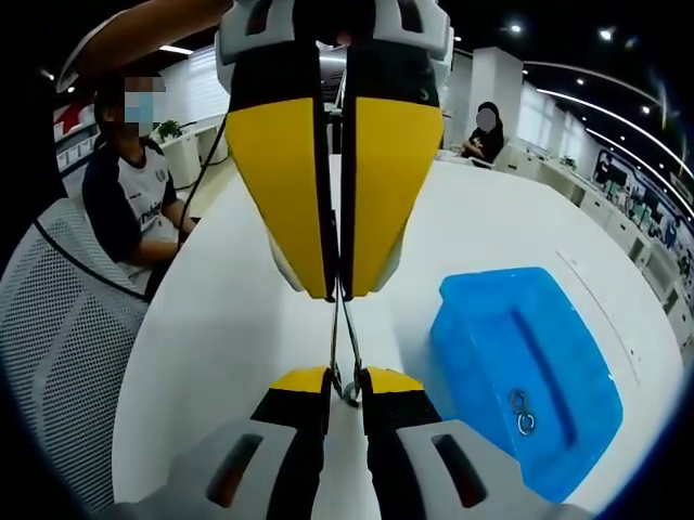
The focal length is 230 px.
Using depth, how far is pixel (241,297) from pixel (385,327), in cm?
12.6 centimeters
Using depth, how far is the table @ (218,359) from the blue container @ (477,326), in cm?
20.6 centimeters
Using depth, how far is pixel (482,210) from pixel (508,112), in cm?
441.6 centimeters
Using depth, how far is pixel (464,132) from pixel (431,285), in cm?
422.1 centimeters
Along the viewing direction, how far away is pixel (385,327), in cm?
17.1 centimeters
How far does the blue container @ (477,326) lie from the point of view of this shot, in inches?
6.5 inches
